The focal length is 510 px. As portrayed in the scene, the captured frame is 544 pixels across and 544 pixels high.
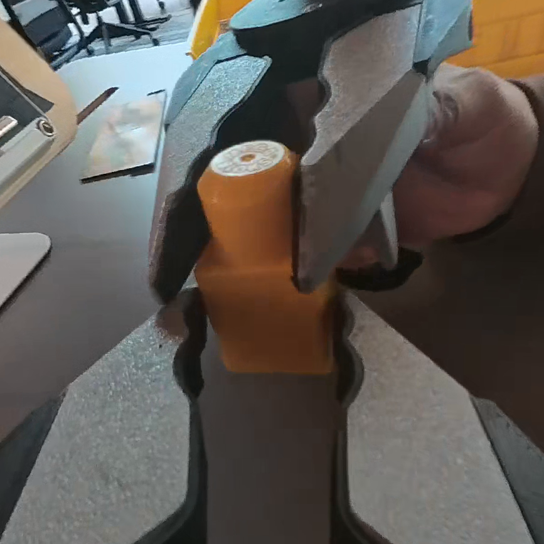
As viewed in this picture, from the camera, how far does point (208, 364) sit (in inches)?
10.67

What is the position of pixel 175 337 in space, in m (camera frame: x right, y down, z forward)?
(-0.021, 0.015, 0.108)

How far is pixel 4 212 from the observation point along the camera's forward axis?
0.476 m

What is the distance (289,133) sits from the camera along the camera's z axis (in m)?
0.204

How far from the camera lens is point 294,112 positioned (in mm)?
202

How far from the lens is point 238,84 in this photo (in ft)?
0.549

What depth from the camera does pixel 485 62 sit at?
0.366 meters

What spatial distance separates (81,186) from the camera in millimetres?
487

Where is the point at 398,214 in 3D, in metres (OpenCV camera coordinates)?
(0.057, -0.024, 0.233)

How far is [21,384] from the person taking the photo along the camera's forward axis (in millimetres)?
288

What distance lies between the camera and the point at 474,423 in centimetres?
8.5

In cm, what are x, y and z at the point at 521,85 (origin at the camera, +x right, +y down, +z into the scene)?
(11.6, -8.4, 25.0)
